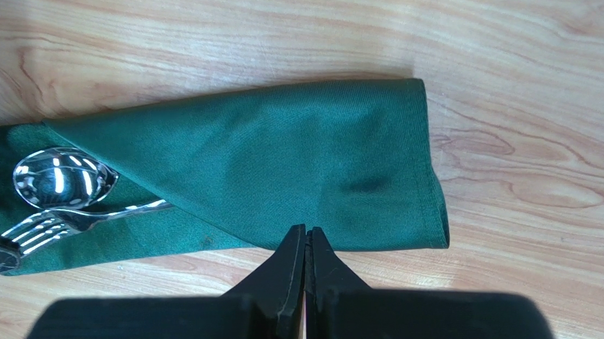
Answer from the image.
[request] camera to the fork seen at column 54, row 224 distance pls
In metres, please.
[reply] Approx. 0.197 metres
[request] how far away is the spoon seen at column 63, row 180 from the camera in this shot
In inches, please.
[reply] Approx. 7.4 inches
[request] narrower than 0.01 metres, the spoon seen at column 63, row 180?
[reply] Nope
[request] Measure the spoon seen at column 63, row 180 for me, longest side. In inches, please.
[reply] Approx. 2.2 inches
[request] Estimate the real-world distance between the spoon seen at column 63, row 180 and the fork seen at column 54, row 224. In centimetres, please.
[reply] Approx. 2.9 centimetres
